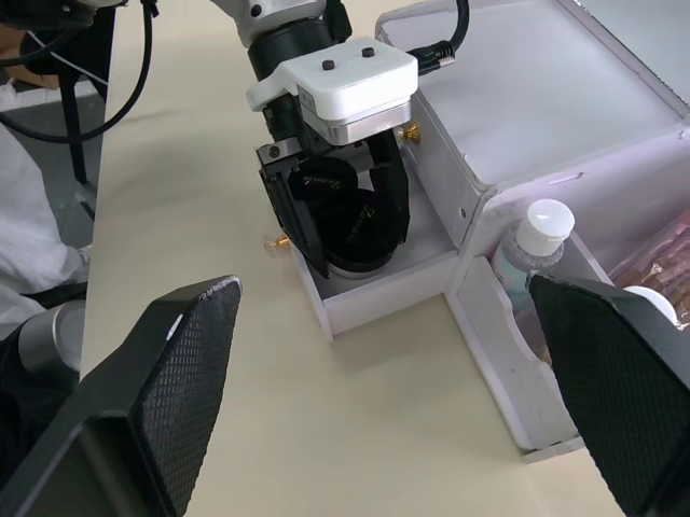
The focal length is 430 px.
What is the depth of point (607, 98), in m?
0.239
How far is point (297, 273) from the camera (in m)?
0.314
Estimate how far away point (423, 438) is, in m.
0.256
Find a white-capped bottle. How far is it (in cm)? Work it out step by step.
Location: (530, 247)
Endpoints: (504, 232), (553, 267)
Span in pixels = √((553 − 504)² + (267 − 232)²) = 60 px
True span ≈ 3.0 cm
Depth = focal length × true span / span in pixels = 430 × 3.0 / 60 = 21.5 cm
